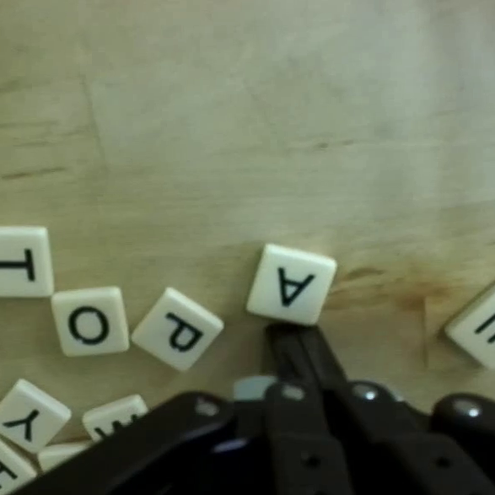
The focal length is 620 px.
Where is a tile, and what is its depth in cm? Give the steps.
Pixel: (292, 283)
Opposite edges: (254, 276), (327, 294)
Size in pixels = sqrt((327 - 254)^2 + (294 - 276)^2) = 75 px
Actual size ≈ 2.0 cm
Depth = focal length * actual size / size in pixels = 620 * 2.0 / 75 = 16.5 cm
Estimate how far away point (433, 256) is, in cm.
15.8
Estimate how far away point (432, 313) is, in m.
0.165
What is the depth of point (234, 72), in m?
0.140
